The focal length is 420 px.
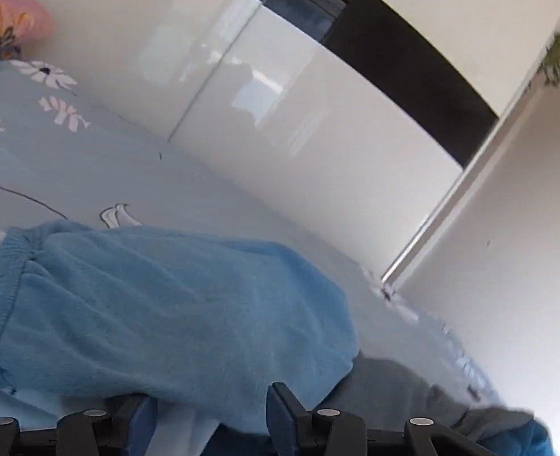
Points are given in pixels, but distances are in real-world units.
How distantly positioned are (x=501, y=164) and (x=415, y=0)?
2.099m

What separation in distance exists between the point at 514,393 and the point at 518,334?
0.364 meters

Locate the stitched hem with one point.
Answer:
(156, 323)

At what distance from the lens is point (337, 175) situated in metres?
1.541

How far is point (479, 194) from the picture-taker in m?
3.096

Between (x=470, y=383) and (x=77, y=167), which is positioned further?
(x=470, y=383)

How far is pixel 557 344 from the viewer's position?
196.5 centimetres

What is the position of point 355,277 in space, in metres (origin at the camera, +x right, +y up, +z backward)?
(0.206, -0.127, -1.127)

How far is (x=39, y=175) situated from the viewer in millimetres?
442

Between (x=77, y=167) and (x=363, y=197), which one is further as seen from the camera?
(x=363, y=197)

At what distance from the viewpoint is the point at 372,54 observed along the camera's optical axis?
1.402 metres

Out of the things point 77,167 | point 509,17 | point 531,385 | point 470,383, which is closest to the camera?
point 77,167

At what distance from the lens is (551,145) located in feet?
8.676

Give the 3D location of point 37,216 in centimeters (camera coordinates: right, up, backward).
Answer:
(-22.9, 1.7, -35.7)

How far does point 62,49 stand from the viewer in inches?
46.20

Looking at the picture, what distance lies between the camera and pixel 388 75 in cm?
144.0

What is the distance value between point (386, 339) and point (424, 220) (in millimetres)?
984

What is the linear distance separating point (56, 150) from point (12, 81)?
0.323 metres
